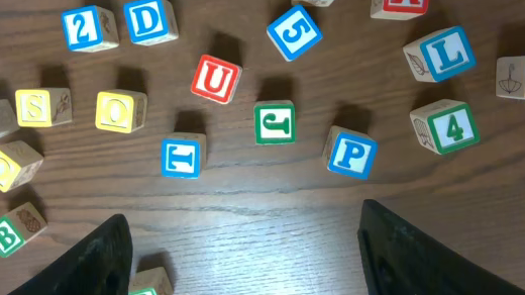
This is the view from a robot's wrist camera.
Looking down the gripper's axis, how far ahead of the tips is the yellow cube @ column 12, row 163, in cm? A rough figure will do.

16 cm

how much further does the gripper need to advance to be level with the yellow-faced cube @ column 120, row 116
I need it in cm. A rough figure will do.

16 cm

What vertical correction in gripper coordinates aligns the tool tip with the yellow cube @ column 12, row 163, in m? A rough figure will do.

down: 0.08 m

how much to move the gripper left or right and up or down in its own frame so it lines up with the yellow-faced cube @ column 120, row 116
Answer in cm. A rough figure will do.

left: 9 cm and down: 4 cm

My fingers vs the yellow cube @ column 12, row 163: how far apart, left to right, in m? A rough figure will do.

left: 0.19 m

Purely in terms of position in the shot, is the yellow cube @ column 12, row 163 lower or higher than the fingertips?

higher

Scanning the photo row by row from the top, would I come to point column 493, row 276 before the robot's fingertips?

no

